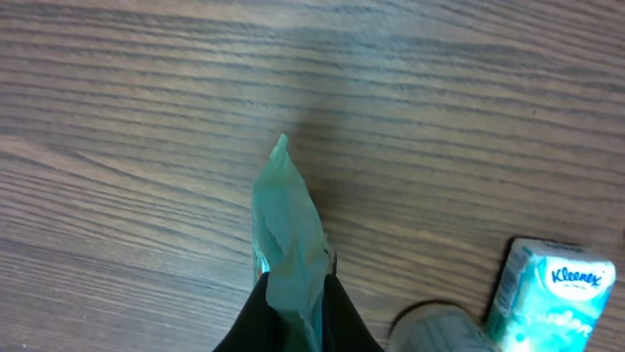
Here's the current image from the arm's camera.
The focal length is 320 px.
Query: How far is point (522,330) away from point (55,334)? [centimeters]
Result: Around 32.6 cm, point to point.
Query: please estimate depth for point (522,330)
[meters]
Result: Looks like 0.197 m.
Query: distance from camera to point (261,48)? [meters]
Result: Its depth is about 0.177 m.
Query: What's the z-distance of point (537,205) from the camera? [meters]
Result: Point (537,205) sits about 0.200 m away.
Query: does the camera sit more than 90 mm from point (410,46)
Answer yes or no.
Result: Yes
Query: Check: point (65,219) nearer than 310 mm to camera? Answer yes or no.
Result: Yes
